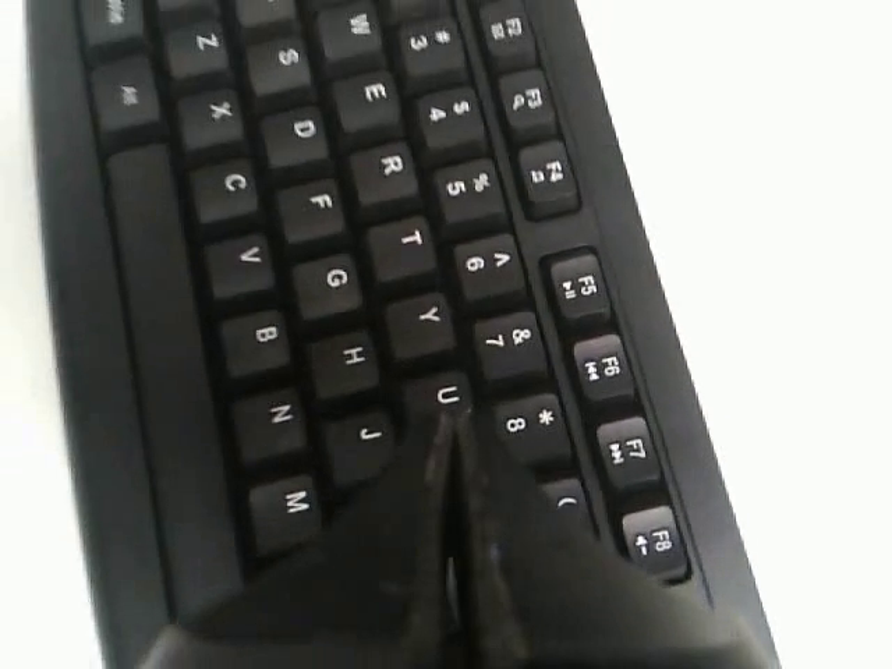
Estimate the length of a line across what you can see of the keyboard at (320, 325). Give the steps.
Actual size ≈ 14.4 cm
Edges: (58, 333), (669, 316)
Size in pixels = √((669 - 58)² + (333 - 316)²) = 611 px
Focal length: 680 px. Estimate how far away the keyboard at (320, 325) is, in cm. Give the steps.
Depth = focal length · actual size / size in pixels = 680 · 14.4 / 611 = 16.0 cm
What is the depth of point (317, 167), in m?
0.165
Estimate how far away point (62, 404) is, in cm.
17.2
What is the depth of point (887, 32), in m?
0.185
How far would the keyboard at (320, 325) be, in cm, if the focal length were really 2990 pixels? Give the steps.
Depth = focal length · actual size / size in pixels = 2990 · 14.4 / 611 = 70.5 cm
